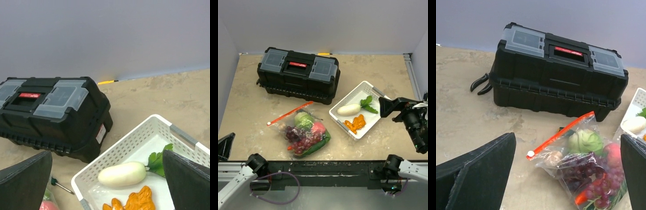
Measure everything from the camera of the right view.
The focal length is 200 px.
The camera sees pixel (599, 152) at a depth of 50.6 cm.
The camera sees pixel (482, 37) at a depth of 85.5 cm.
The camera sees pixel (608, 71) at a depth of 57.7 cm.
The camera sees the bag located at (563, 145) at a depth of 52.8 cm.
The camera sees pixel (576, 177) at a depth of 46.4 cm.
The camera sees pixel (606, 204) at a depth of 43.2 cm.
